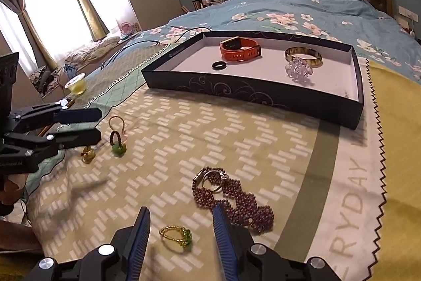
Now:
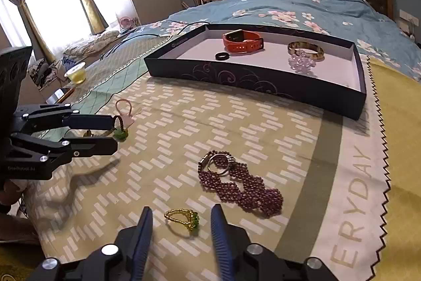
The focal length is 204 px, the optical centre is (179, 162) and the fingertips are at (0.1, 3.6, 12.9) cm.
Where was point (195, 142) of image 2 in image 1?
[190, 158]
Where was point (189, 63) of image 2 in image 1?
[185, 76]
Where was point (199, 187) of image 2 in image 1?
[193, 204]
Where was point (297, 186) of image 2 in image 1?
[289, 202]
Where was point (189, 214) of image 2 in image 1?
[182, 231]
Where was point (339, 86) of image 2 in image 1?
[335, 96]
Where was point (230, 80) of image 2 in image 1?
[226, 92]
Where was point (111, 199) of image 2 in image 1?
[110, 215]
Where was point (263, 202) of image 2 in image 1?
[254, 220]
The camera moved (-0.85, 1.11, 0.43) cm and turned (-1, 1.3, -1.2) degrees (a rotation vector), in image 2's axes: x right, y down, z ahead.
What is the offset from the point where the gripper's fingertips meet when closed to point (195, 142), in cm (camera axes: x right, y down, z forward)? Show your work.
Same point in image 1: (190, 158)
Lens distortion: small
Without the rotation = (190, 158) rotated by (1, -1.3, 1.2) degrees = (185, 155)
Parallax in y = 155 - 142 = 13 px
Pixels from centre = 155 - 162 = -7 px
Depth = (focal length * move down - pixels from centre * move ahead) / parallax = (204 * 1.11 - (-7) * 0.43) / 13 = (226.44 - (-3.01)) / 13 = 229.45 / 13 = 17.6 cm
Right of the camera = (x - centre x) * depth / focal length = (195 - 179) * 17.6 / 204 = 1.4 cm
Down from the camera = (y - centre y) * depth / focal length = (142 - 162) * 17.6 / 204 = -1.7 cm
From the fingertips = (right, down, depth) - fingertips = (1.4, -1.7, 17.6) - (0.1, 3.6, 12.9) = (1.3, -5.3, 4.7) cm
If I closed now, would that point be between the fingertips? no
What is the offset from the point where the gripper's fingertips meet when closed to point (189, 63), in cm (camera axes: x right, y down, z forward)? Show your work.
Same point in image 1: (185, 76)
Lens distortion: too large to triangulate
Estimated depth ~ 24.0 cm
Right of the camera ~ 1.2 cm
Down from the camera ~ -12.6 cm
From the fingertips = (right, down, depth) - fingertips = (1.2, -12.6, 24.0) - (0.1, 3.6, 12.9) = (1.1, -16.2, 11.1) cm
If I closed now, would that point be between the fingertips? no
